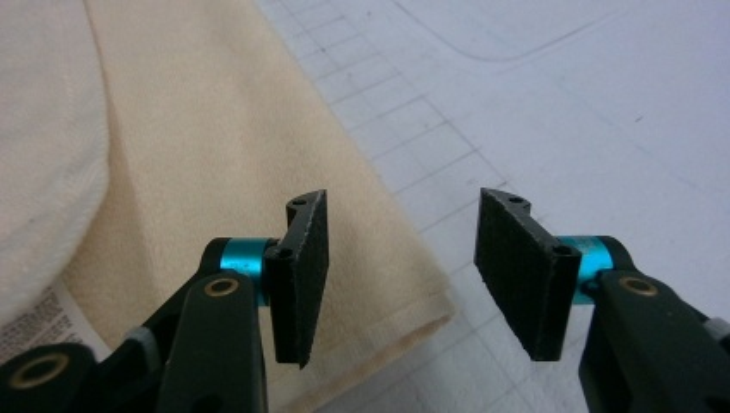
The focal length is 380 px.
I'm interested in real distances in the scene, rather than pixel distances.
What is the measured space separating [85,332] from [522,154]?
6.41 inches

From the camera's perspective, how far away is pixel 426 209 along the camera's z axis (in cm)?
14.1

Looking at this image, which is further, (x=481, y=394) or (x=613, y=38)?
(x=613, y=38)

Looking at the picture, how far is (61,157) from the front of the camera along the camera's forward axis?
0.554 feet

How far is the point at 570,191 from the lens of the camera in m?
0.141

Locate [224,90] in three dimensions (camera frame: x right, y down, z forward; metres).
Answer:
(-0.067, -0.055, 0.178)

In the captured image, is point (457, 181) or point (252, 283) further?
point (457, 181)

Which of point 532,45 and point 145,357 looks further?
point 532,45

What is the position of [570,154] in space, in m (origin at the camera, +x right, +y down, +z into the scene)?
(0.083, -0.021, 0.150)

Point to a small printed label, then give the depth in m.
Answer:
[47, 331], 0.110 m

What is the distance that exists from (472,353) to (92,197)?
0.511 ft

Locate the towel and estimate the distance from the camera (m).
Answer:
(224, 147), 0.162 m

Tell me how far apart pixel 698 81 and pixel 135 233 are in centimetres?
24.7

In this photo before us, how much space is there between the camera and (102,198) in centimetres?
15.2

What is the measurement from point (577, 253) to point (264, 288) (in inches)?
2.39

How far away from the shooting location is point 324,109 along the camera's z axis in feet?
0.549

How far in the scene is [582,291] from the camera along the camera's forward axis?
7.4cm

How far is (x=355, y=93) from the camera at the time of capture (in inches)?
6.87

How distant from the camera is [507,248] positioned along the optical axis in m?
0.088
